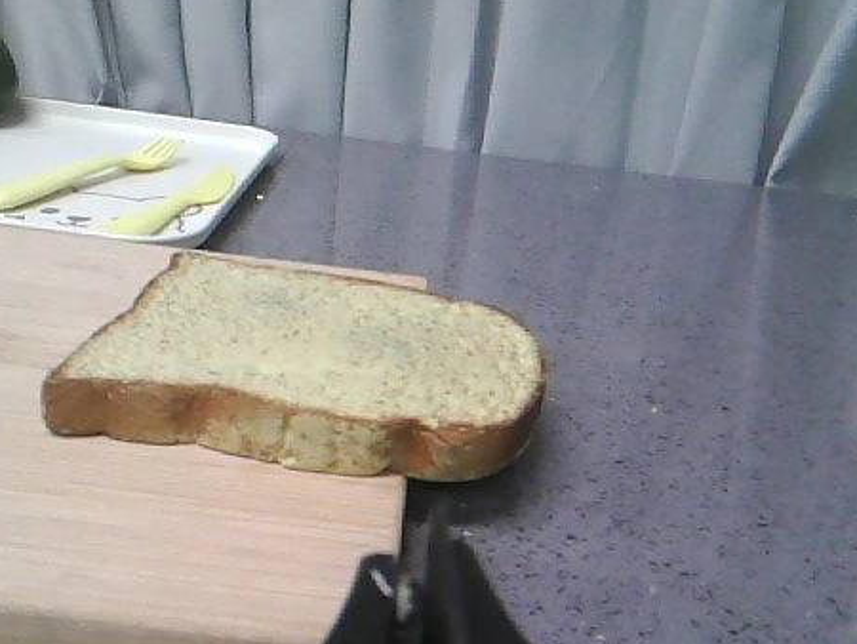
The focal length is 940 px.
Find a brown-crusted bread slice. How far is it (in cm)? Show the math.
Position in the image: (320, 372)
Edge pixels: (90, 337), (540, 402)
Apparent span = √((540 - 90)² + (402 - 337)²) = 455 px
Physical span ≈ 14.0 cm
Distance = focal length × physical span / apparent span = 940 × 14.0 / 455 = 28.9 cm
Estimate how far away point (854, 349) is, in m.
0.45
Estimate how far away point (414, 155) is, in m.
0.71
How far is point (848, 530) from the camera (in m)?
0.30
